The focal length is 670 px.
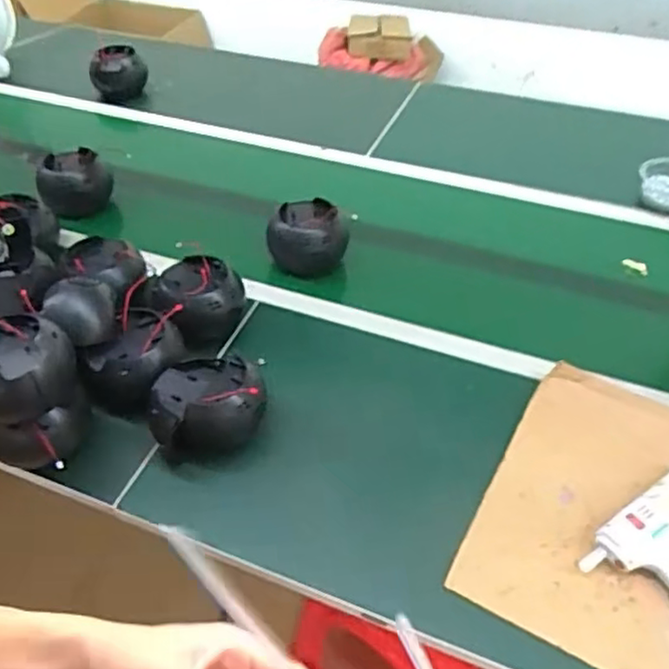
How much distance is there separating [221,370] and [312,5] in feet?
5.822

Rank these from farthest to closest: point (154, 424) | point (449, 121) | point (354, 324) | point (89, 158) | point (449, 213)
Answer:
1. point (449, 121)
2. point (449, 213)
3. point (89, 158)
4. point (354, 324)
5. point (154, 424)

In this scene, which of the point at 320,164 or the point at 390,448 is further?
the point at 320,164

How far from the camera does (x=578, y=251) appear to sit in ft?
4.261

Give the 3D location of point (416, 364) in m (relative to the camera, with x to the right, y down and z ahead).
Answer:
(0.116, 0.042, 0.955)

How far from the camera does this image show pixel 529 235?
131.5cm

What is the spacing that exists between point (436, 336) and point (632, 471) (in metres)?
0.320

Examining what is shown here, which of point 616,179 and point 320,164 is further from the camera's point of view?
point 616,179

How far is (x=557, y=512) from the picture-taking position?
2.539ft

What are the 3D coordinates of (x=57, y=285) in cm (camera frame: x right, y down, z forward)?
(-36.9, -6.5, 87.0)

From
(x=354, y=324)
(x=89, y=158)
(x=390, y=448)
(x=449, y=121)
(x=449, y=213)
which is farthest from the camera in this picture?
(x=449, y=121)

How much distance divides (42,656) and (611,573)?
579 mm

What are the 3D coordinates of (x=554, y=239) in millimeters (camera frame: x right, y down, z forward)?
(416, -181, 1299)

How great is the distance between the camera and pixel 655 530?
73.2cm

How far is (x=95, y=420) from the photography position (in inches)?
33.35

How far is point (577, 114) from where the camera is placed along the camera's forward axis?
156.3 cm

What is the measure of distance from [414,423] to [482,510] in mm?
166

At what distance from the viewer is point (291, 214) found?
3.606ft

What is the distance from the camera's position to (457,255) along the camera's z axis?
3.625 feet

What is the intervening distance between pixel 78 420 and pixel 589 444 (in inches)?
25.04

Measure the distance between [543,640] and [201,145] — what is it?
113.3 centimetres

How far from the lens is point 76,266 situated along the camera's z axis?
0.964 meters

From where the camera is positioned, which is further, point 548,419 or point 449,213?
point 449,213
